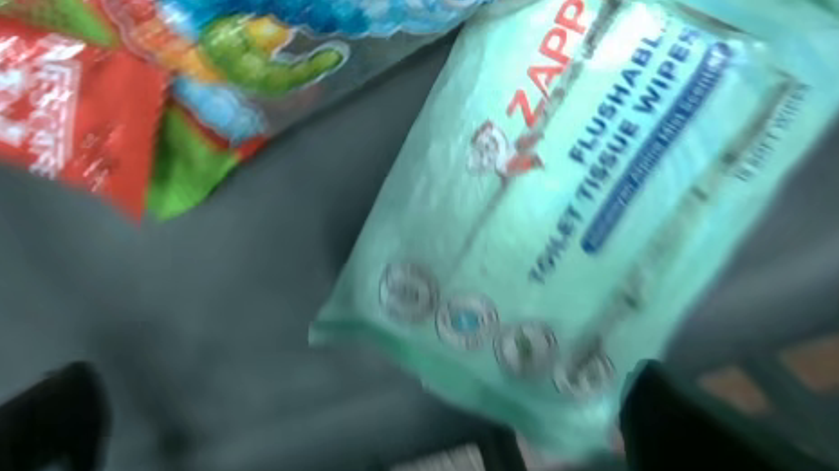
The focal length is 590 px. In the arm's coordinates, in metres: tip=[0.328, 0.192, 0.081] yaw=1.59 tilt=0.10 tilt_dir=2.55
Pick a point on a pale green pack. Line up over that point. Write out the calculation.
Pale green pack: pixel (634, 101)
Spot straight below the gripper: (357, 255)
Error right in the image ≈ 0.055 m
Error up in the image ≈ 0.040 m
Image right, in the arm's axes = (cos(yaw), sin(yaw)) = (cos(1.59), sin(1.59)) = (-0.019, 1.000)
Image up, in the arm's axes = (-sin(yaw), cos(yaw)) = (-1.000, -0.019)
Move = error right × image right + error up × image up = 0.055 × (-0.019, 1.000) + 0.040 × (-1.000, -0.019) = (-0.041, 0.054) m
New position = tip + move = (0.328, 0.192) + (-0.041, 0.054) = (0.287, 0.246) m
Length of the move = √((-0.041)² + 0.054²) = 0.068 m
Lined up before moving (within 0.02 m)? 0.068 ≥ 0.02, so no
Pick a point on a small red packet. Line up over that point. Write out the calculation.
Small red packet: pixel (0, 85)
Spot straight below the gripper: (357, 255)
Error right in the image ≈ -0.068 m
Error up in the image ≈ 0.043 m
Image right, in the arm's axes = (cos(yaw), sin(yaw)) = (cos(1.59), sin(1.59)) = (-0.019, 1.000)
Image up, in the arm's axes = (-sin(yaw), cos(yaw)) = (-1.000, -0.019)
Move = error right × image right + error up × image up = -0.068 × (-0.019, 1.000) + 0.043 × (-1.000, -0.019) = (-0.042, -0.069) m
New position = tip + move = (0.328, 0.192) + (-0.042, -0.069) = (0.286, 0.123) m
Length of the move = √((-0.042)² + (-0.069)²) = 0.081 m
Lined up before moving (within 0.02 m)? 0.081 ≥ 0.02, so no
